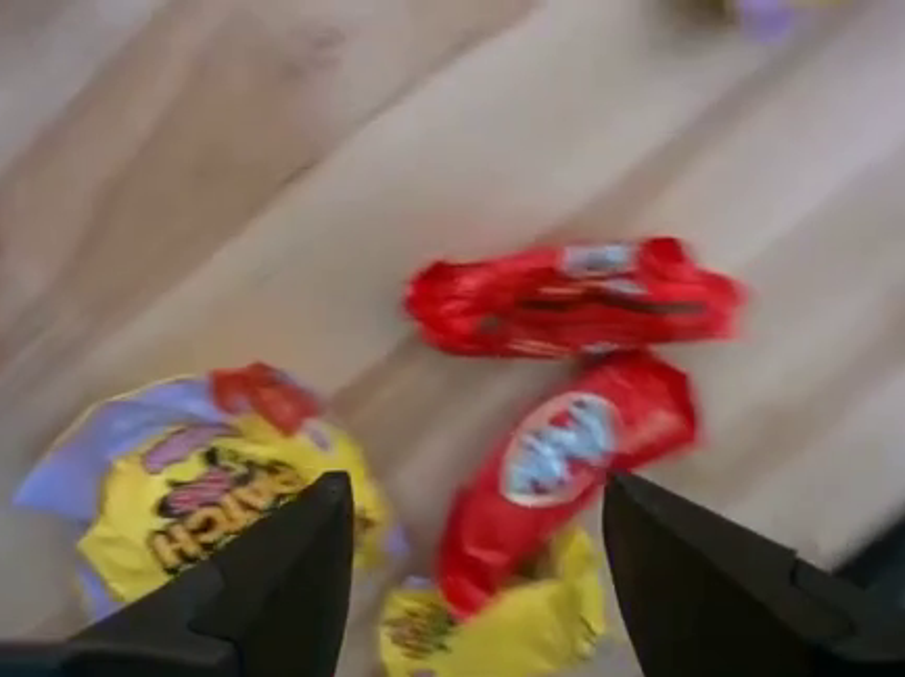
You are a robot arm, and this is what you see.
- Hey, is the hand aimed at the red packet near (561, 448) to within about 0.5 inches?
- no
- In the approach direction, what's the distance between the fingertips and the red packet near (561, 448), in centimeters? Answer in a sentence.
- The fingertips would draw even with the red packet near (561, 448) after a forward move of 6.0 centimeters.
